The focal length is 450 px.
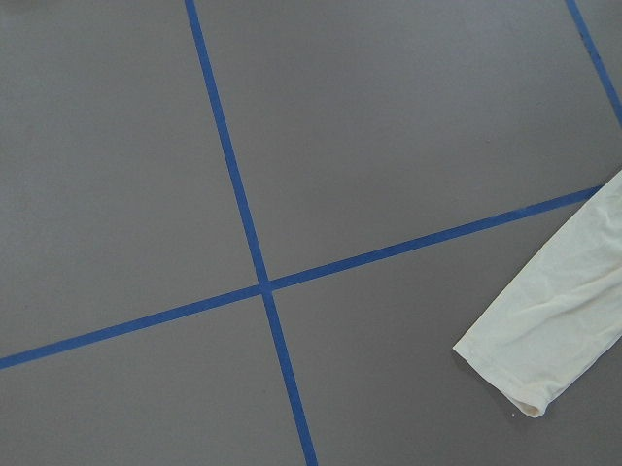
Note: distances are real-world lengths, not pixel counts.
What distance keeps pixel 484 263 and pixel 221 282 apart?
0.255 metres

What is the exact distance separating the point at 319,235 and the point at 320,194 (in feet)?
0.136

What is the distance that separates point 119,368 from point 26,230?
16.7cm

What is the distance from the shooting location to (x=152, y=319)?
0.429 m

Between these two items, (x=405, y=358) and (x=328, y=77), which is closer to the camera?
(x=405, y=358)

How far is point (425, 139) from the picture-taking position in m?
0.462

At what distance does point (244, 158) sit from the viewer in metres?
0.459

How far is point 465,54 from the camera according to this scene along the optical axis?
479 millimetres

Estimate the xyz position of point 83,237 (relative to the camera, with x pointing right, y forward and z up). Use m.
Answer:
(-0.225, 0.445, -0.002)

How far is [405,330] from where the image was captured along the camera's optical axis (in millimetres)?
427

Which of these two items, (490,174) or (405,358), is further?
(490,174)

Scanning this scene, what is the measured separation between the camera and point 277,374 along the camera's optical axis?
1.377ft

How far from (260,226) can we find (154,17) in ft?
0.859

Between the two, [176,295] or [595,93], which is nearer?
[176,295]

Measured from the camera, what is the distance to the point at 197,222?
447 mm

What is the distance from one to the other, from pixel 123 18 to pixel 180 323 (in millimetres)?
335

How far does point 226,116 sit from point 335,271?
195 mm

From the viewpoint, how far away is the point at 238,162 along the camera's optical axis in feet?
1.504

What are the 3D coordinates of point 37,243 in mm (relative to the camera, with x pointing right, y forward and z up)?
(-270, 444, -7)

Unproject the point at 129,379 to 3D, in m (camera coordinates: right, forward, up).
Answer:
(-0.169, 0.419, -0.133)

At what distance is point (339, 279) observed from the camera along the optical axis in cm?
43.6
